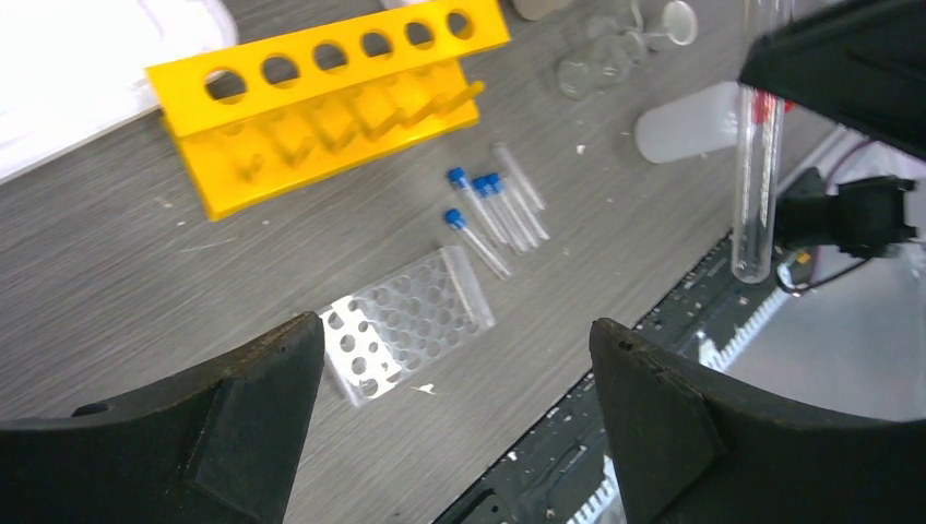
Which side, left or right, should the arm veer to avoid clipping the yellow rack at pixel (268, 139)? -> right
Turning the photo upside down by flipping it top to bottom, on which side would the white lid at pixel (82, 46) appear, right or left? -> left
